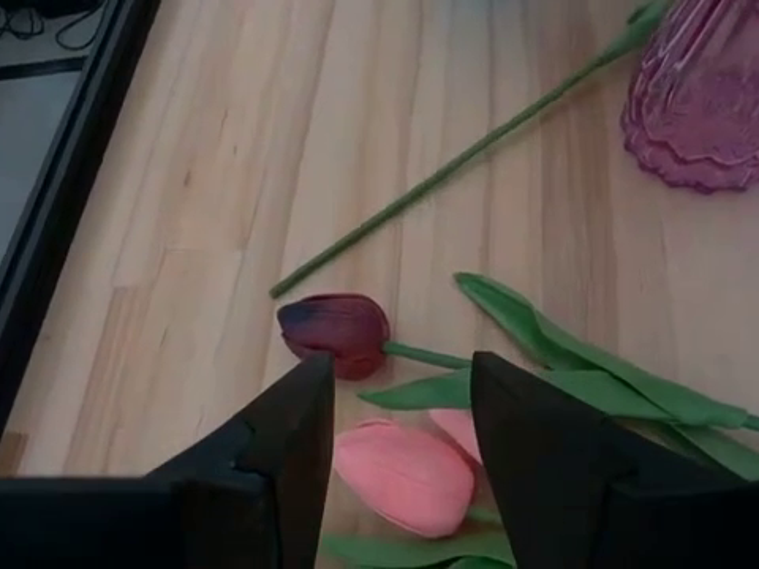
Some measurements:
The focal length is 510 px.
When shrinking the frame from the left edge only, which survives the crop longest, the green stem seen at column 394, row 348 or the red vase seen at column 745, row 73?
the red vase

Sweeping the leaf seen at column 489, row 539 closer to the red vase seen at column 745, row 73: fingers go on which side of the leaf seen at column 489, row 539, right or left, in the camera view?
left

Scanning this photo from bottom to top, which do you reach first, the red vase seen at column 745, row 73 or the leaf seen at column 489, row 539?
the leaf

With y pointing up, when moving the mouse from the red vase seen at column 745, row 73 to the leaf seen at column 489, row 539, is the vertical offset positive or negative?
negative

